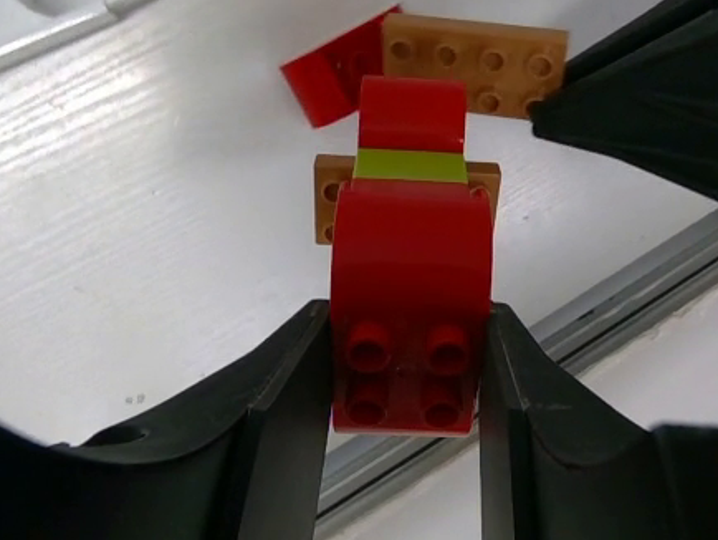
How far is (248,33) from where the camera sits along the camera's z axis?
289mm

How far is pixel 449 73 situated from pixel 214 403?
168 millimetres

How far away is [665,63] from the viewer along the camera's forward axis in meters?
0.18

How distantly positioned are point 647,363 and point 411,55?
0.27m

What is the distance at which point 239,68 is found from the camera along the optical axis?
0.29 meters

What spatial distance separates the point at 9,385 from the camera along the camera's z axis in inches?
12.18

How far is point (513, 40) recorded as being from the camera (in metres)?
0.21

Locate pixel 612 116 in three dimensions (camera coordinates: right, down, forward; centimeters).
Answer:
(8.3, -5.0, 20.4)

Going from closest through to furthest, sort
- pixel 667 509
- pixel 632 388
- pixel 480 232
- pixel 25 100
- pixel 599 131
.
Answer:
1. pixel 667 509
2. pixel 480 232
3. pixel 599 131
4. pixel 25 100
5. pixel 632 388

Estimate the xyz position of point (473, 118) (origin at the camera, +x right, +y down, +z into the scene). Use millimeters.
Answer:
(59, -77, 326)

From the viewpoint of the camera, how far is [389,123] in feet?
0.64

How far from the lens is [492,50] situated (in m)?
0.21

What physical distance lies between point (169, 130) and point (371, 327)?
197 mm

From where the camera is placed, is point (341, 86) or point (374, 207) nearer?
point (374, 207)

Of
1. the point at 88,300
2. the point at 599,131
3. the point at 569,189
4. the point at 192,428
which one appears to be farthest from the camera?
the point at 569,189

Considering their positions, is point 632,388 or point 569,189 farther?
point 632,388

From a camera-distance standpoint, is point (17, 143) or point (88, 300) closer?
point (17, 143)

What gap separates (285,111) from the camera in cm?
30.3

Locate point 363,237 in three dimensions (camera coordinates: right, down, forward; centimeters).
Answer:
(0.1, -0.7, 13.2)

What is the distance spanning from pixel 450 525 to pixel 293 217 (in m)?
0.21

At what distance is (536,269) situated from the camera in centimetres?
36.1

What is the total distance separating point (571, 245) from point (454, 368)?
0.25m

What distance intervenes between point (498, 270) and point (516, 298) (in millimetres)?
22
